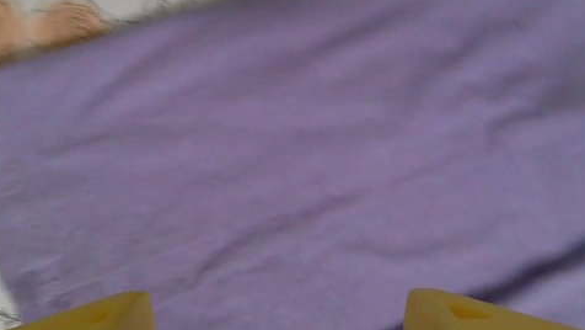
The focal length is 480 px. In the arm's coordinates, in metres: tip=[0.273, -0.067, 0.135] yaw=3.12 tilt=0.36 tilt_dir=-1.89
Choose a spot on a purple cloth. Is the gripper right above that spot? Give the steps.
Purple cloth: pixel (275, 160)
Where the gripper would land: (248, 184)
Error right in the image ≈ 0.013 m
Error up in the image ≈ 0.010 m
Image right, in the arm's axes = (cos(yaw), sin(yaw)) = (cos(3.12), sin(3.12)) = (-1.000, 0.022)
Image up, in the arm's axes = (-sin(yaw), cos(yaw)) = (-0.022, -1.000)
Move = error right × image right + error up × image up = 0.013 × (-1.000, 0.022) + 0.010 × (-0.022, -1.000) = (-0.013, -0.010) m
Goal = tip + move = (0.273, -0.067) + (-0.013, -0.010) = (0.260, -0.077) m
Distance to move = √((-0.013)² + (-0.010)²) = 0.016 m
Lined up (within 0.02 m)? 0.016 < 0.02, so yes
